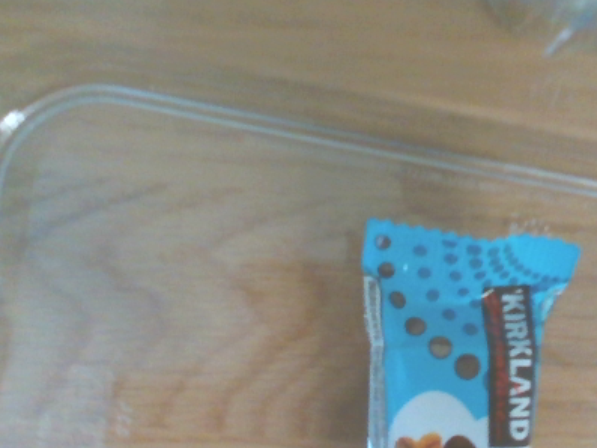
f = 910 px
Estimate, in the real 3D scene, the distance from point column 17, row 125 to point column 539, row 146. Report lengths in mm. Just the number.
111
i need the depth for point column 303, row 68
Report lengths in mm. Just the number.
195
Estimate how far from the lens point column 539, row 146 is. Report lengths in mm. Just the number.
198
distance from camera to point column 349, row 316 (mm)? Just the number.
198
